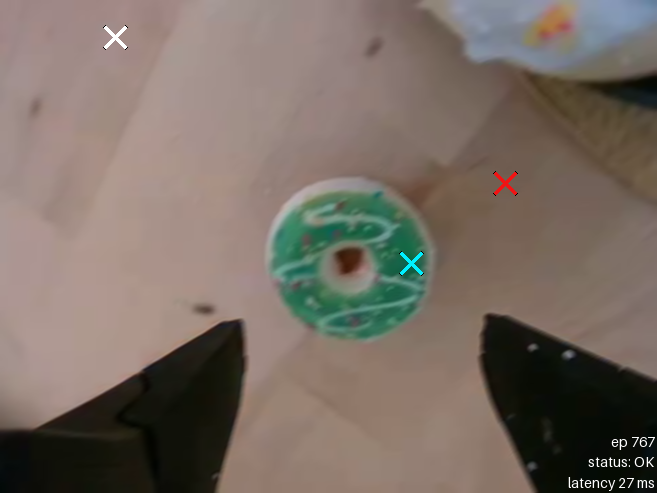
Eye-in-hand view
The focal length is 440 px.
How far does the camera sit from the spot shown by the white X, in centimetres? 13.6
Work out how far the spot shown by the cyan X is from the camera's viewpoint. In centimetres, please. 12.3
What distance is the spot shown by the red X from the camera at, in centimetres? 12.8
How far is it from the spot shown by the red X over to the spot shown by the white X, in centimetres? 12.6
